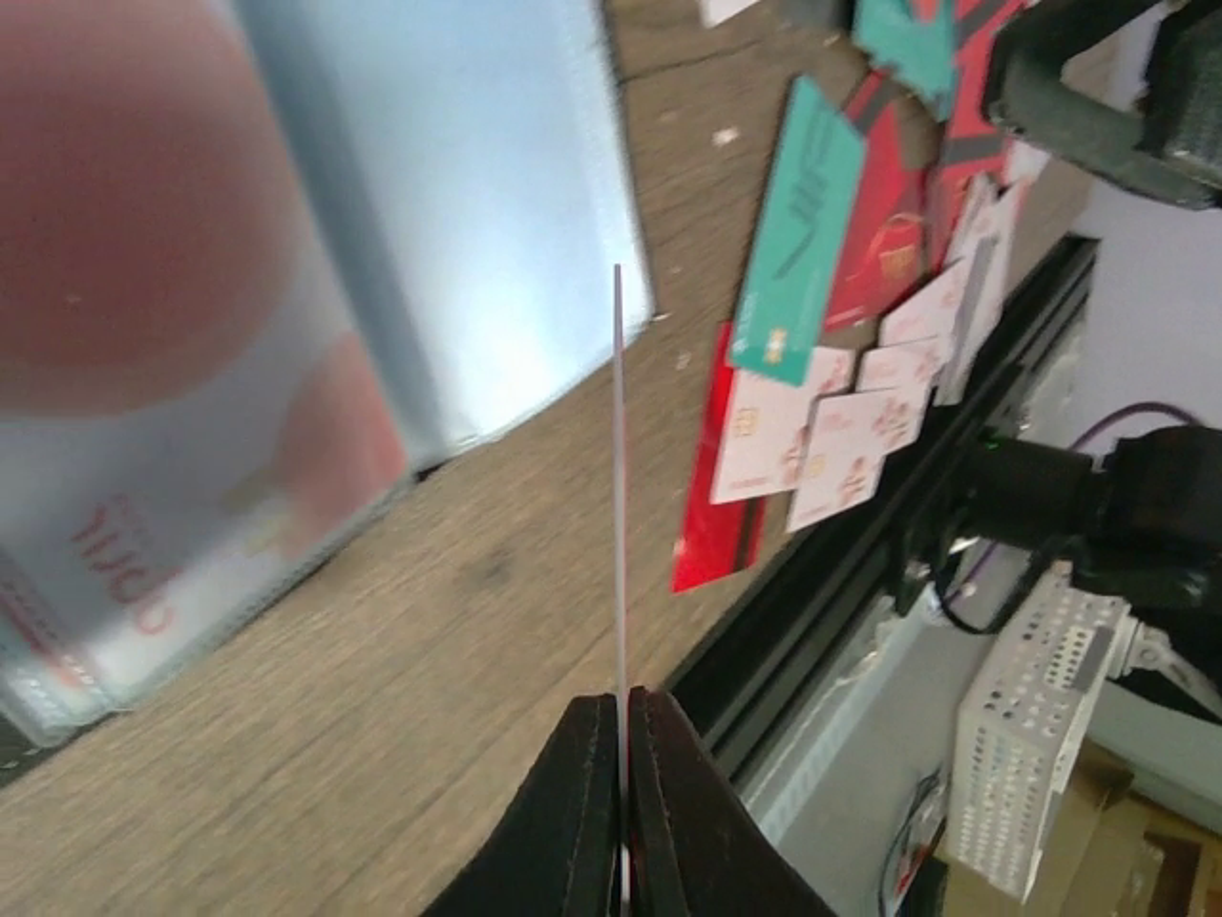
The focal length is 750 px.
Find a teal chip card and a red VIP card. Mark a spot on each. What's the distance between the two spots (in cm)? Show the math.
Teal chip card: pixel (821, 151), depth: about 23.4 cm
Red VIP card: pixel (881, 266), depth: about 29.3 cm
Gap across the image: about 4.4 cm
Depth gap = 29.3 - 23.4 = 5.9 cm
Distance = sqrt(gap across the image^2 + depth gap^2) = sqrt(4.4^2 + 5.9^2) = 7.4 cm
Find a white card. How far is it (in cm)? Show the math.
Position in the image: (846, 453)
Edge pixels: (829, 516), (859, 394)
Size in the image = sqrt((859 - 829)^2 + (516 - 394)^2) = 126 px
True size: about 5.3 cm
Depth = focal length * true size / size in the image = 750 * 5.3 / 126 = 31.5 cm
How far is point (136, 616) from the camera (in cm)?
9.9
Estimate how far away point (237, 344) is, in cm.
10.2
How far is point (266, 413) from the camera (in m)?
0.11
